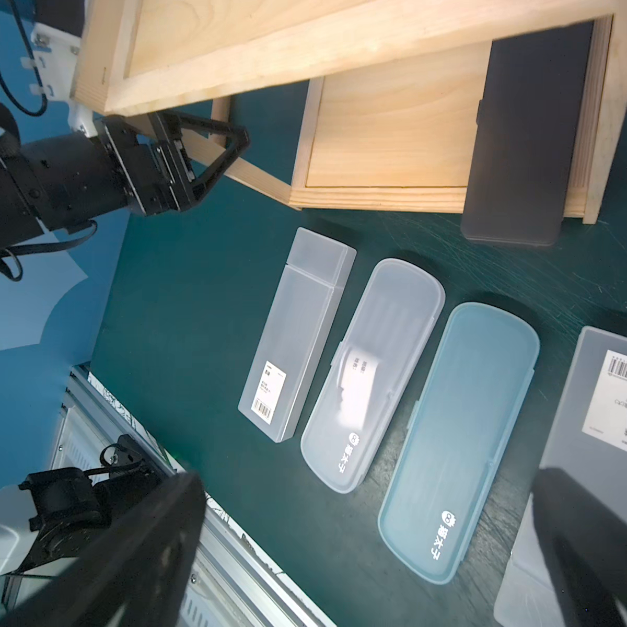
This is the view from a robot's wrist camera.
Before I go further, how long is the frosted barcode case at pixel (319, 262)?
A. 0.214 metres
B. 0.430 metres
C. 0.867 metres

A.

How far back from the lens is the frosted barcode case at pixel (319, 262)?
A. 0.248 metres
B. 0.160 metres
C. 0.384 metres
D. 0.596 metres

C.

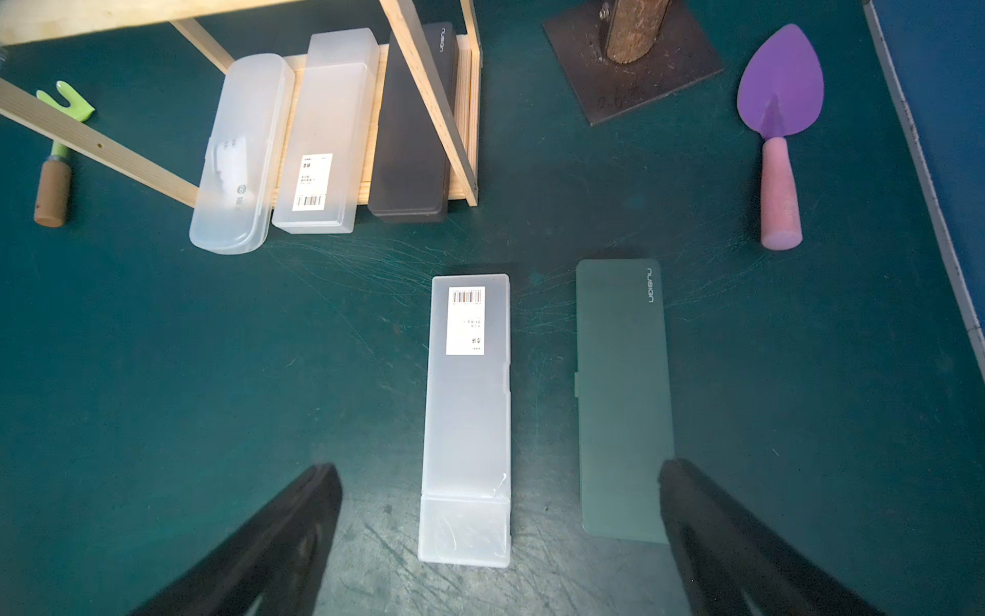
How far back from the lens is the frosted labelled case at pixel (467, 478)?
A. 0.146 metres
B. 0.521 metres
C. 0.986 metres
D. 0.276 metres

D.

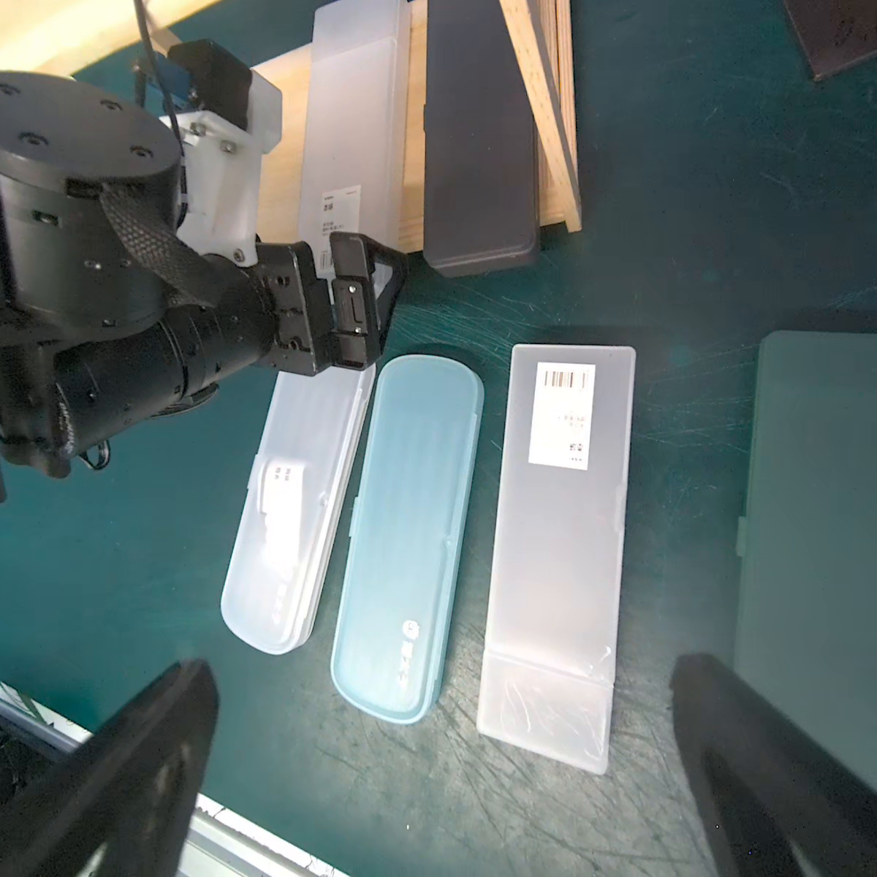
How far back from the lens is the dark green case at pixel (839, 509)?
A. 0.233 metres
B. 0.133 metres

A.

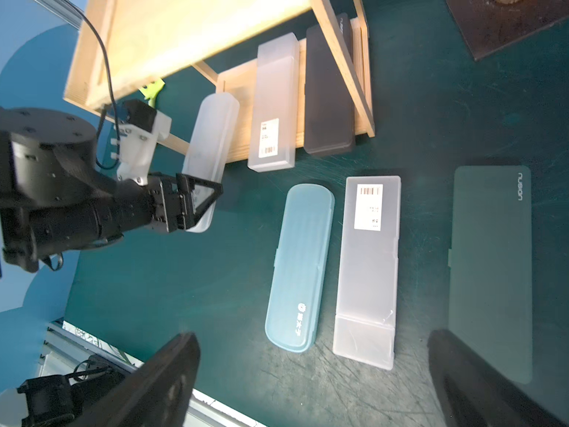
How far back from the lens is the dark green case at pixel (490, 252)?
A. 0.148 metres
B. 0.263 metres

B.

